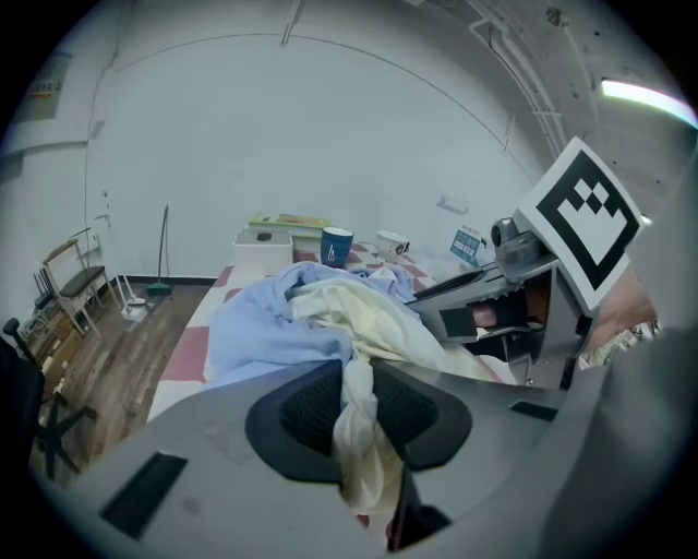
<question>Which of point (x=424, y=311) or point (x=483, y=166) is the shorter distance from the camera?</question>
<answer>Point (x=424, y=311)</answer>
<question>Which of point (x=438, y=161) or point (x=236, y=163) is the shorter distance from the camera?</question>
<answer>Point (x=236, y=163)</answer>
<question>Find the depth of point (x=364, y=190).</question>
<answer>Around 1.200 metres</answer>
